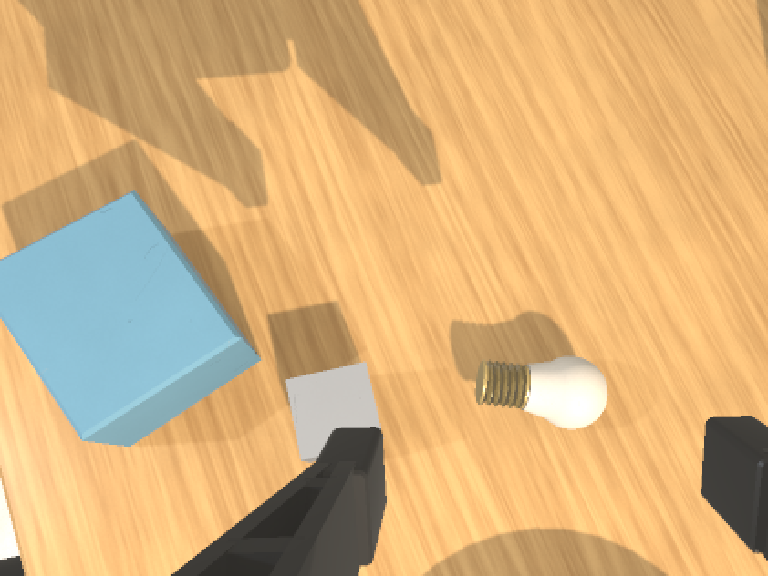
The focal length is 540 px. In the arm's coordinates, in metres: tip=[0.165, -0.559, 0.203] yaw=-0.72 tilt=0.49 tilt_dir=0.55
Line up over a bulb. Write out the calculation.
Bulb: pixel (546, 389)
Where the gripper would land: (458, 469)
Gap right in the image ≈ 0.029 m
Gap up in the image ≈ 0.026 m
Image right, in the arm's axes = (cos(yaw), sin(yaw)) = (cos(-0.72), sin(-0.72)) = (0.752, -0.659)
Image up, in the arm's axes = (-sin(yaw), cos(yaw)) = (0.659, 0.752)
Move = gap right × image right + gap up × image up = 0.029 × (0.752, -0.659) + 0.026 × (0.659, 0.752) = (0.039, 0.000) m
New position = tip + move = (0.165, -0.559) + (0.039, 0.000) = (0.204, -0.559) m
Distance to move = √(0.039² + 0.000²) = 0.039 m
Lined up to begin with (within 0.02 m)? 0.039 ≥ 0.02, so no
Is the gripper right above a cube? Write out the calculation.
Cube: pixel (331, 405)
Where the gripper would land: (458, 469)
Gap right in the image ≈ -0.045 m
Gap up in the image ≈ 0.021 m
Image right, in the arm's axes = (cos(yaw), sin(yaw)) = (cos(-0.72), sin(-0.72)) = (0.752, -0.659)
Image up, in the arm's axes = (-sin(yaw), cos(yaw)) = (0.659, 0.752)
Move = gap right × image right + gap up × image up = -0.045 × (0.752, -0.659) + 0.021 × (0.659, 0.752) = (-0.020, 0.045) m
New position = tip + move = (0.165, -0.559) + (-0.020, 0.045) = (0.145, -0.514) m
Distance to move = √((-0.020)² + 0.045²) = 0.049 m
Lined up (within 0.02 m)? 0.049 ≥ 0.02, so no
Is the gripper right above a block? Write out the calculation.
Block: pixel (117, 321)
Where the gripper would land: (458, 469)
Gap right in the image ≈ -0.108 m
Gap up in the image ≈ 0.046 m
Image right, in the arm's axes = (cos(yaw), sin(yaw)) = (cos(-0.72), sin(-0.72)) = (0.752, -0.659)
Image up, in the arm's axes = (-sin(yaw), cos(yaw)) = (0.659, 0.752)
Move = gap right × image right + gap up × image up = -0.108 × (0.752, -0.659) + 0.046 × (0.659, 0.752) = (-0.051, 0.106) m
New position = tip + move = (0.165, -0.559) + (-0.051, 0.106) = (0.114, -0.453) m
Distance to move = √((-0.051)² + 0.106²) = 0.118 m
Lined up (within 0.02 m)? 0.118 ≥ 0.02, so no
